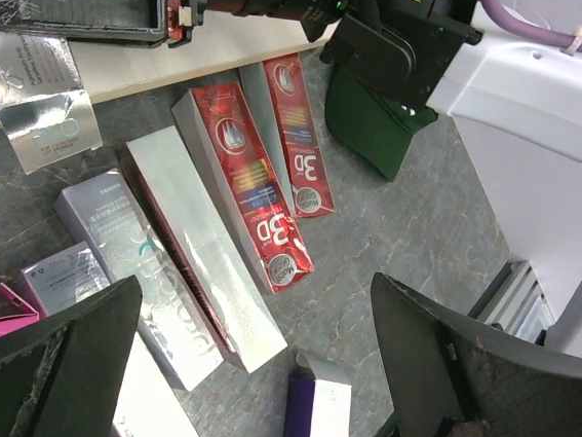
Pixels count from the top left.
Viewed in portrait after a clockwise quarter-turn, does the silver toothpaste box seen at <100, 210> lie toward the bottom or top?
A. top
B. bottom
-> A
Looking through the wrist camera, on which side of the gripper would you find the green cap seen at <369, 122>: right or left?
A. right
B. left
-> A
